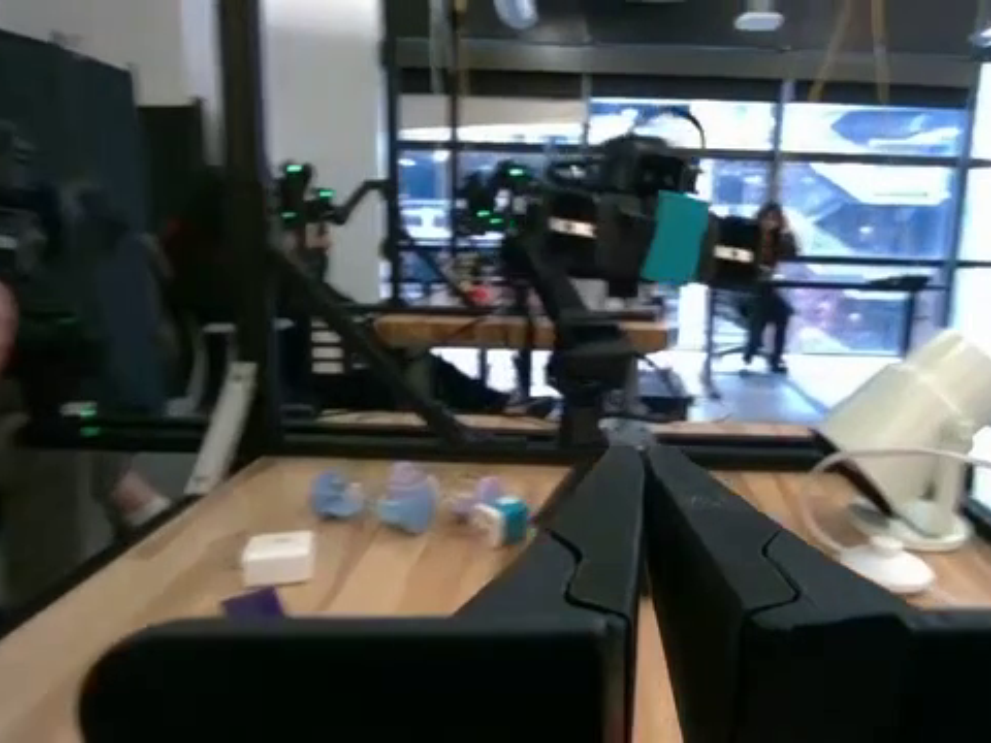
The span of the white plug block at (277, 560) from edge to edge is 5 cm.
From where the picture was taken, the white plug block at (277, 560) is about 48 cm away.
